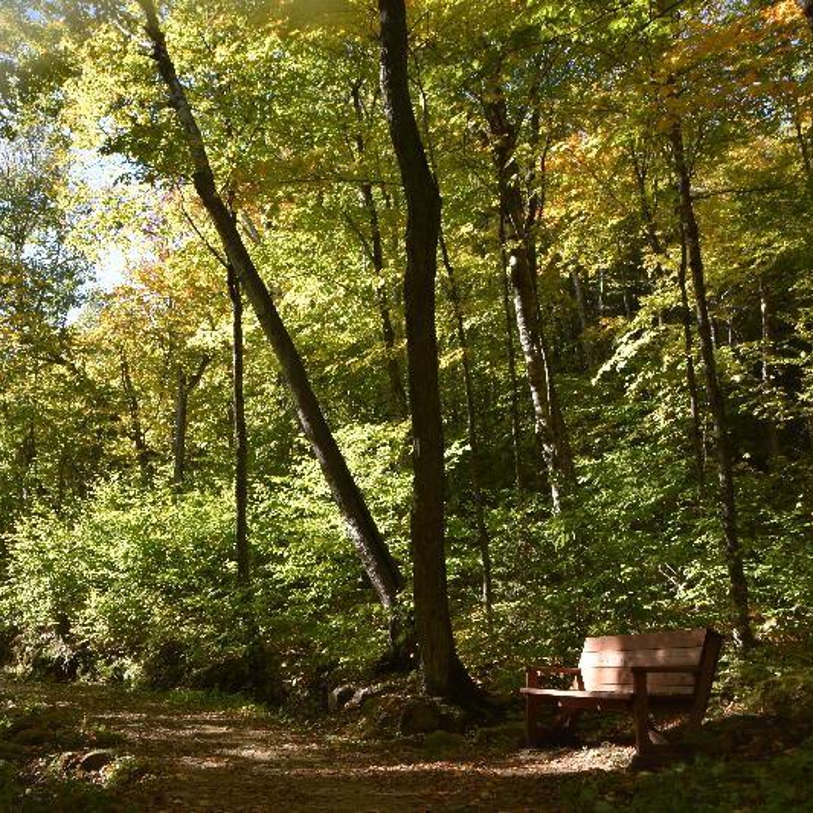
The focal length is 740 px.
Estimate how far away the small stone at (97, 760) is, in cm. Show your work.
Edge pixels: (79, 766), (114, 751)
True span ~ 35.2 cm
Apparent span = sqrt((114 - 79)**2 + (766 - 751)**2) = 38 px
Distance = focal length * true span / apparent span = 740 * 35.2 / 38 = 685.5 cm
